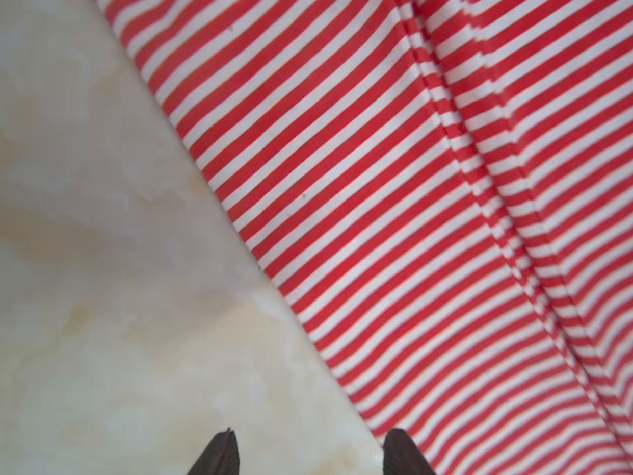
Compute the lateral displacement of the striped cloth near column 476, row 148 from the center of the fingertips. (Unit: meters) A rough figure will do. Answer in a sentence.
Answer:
To line the gripper up with the striped cloth, it needs to move 0.07 meters to the right.
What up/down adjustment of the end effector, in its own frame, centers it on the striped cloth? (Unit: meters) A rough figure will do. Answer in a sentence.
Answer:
For the arm to point straight at the striped cloth, its up/down shift in the gripper's own frame is 0.06 meters up.
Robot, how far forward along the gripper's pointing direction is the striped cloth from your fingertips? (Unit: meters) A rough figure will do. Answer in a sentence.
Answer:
In the pointing direction, the distance still to close between the jaws and the striped cloth is 0.09 meters.
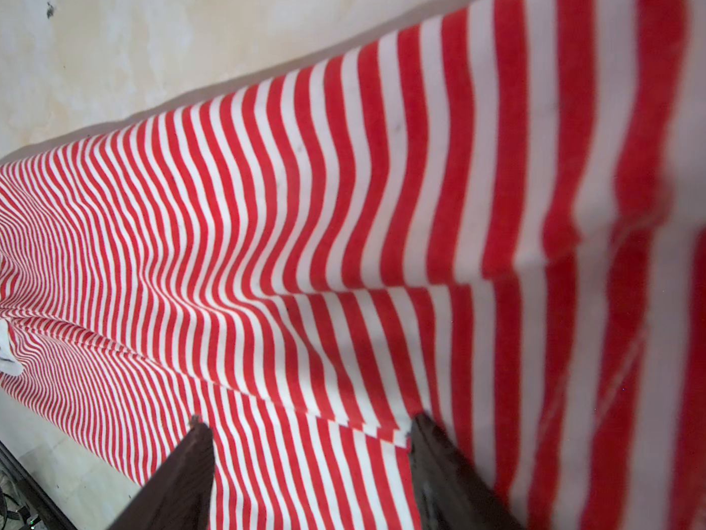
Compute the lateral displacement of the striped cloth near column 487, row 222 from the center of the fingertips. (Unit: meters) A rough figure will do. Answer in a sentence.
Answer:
To line the gripper up with the striped cloth near column 487, row 222, it needs to move 0.04 meters to the right.
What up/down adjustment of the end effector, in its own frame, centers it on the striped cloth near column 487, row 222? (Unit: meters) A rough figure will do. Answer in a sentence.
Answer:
For the arm to point straight at the striped cloth near column 487, row 222, its up/down shift in the gripper's own frame is 0.06 meters up.
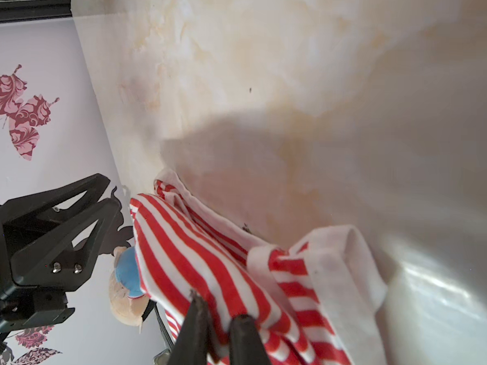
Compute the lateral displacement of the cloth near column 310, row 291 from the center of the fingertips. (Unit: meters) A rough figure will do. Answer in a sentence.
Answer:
To line the gripper up with the cloth near column 310, row 291, it needs to move 0.03 meters to the right.
